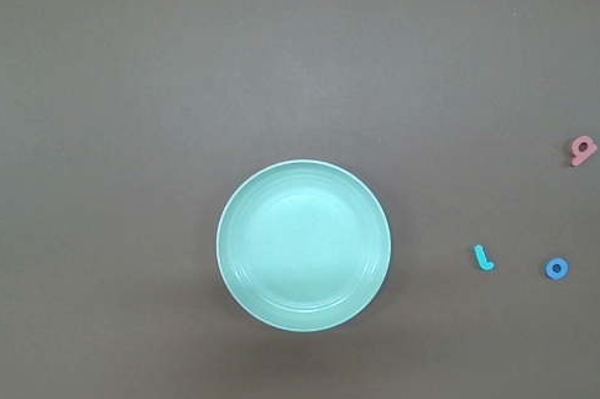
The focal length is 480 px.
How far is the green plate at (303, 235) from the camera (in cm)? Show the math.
Physical size: about 19.7 cm
Edges: (217, 245), (390, 245)
Size in pixels = 390 - 217 = 173 px
Depth = focal length * physical size / size in pixels = 480 * 19.7 / 173 = 54.7 cm
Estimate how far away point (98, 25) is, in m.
0.531
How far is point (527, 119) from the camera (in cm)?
54.2
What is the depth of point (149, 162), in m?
0.555
